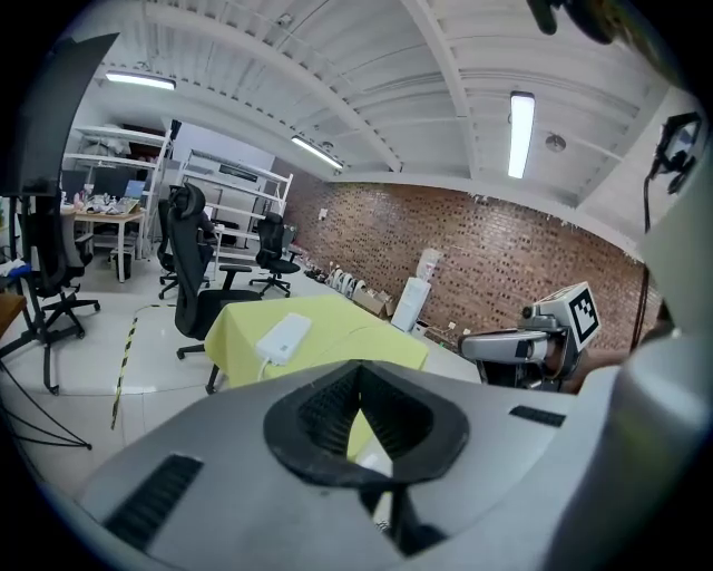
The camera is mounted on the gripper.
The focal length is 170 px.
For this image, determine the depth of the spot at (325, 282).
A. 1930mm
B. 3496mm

B

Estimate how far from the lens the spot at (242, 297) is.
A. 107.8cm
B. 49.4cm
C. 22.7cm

A

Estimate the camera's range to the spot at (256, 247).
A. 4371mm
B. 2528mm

A

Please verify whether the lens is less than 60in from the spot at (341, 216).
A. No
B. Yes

A

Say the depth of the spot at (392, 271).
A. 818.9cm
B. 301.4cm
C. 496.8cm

B

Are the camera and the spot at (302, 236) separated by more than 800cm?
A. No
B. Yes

A

